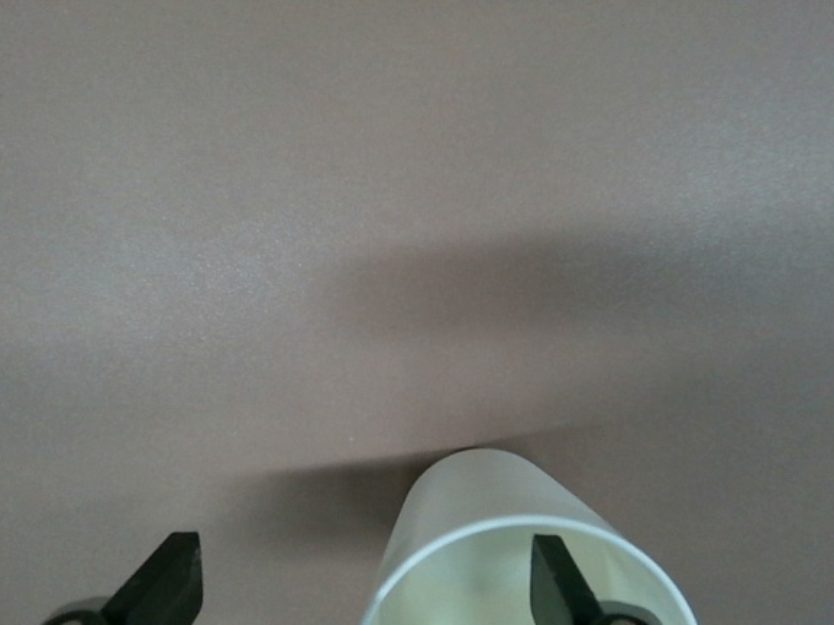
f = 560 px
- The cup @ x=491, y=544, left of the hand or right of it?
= right
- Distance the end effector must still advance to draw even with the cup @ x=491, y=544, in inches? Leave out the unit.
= 1.4
